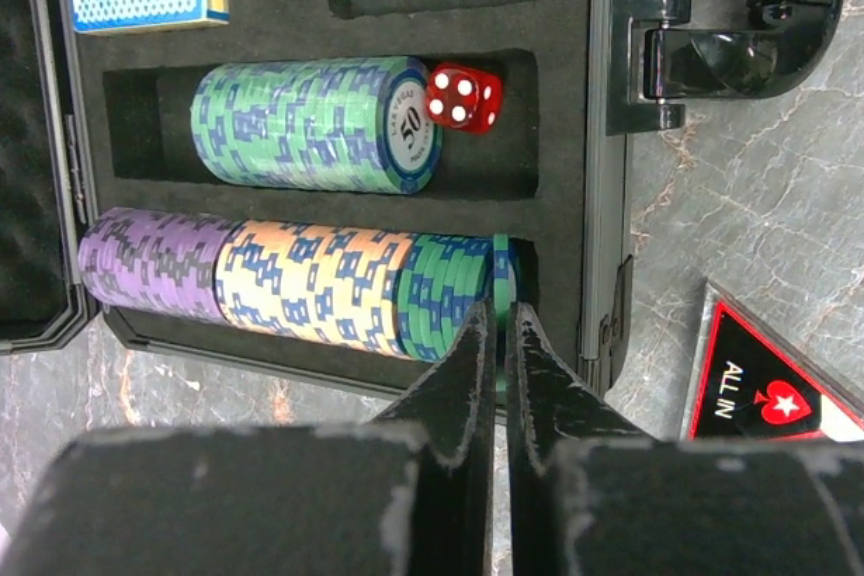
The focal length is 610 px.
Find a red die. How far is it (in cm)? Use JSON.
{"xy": [464, 87], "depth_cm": 17.4}
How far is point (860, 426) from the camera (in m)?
0.188
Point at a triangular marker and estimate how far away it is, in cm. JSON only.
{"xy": [764, 396], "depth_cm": 19.6}
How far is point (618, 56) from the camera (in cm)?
15.3
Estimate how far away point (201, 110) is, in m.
0.183
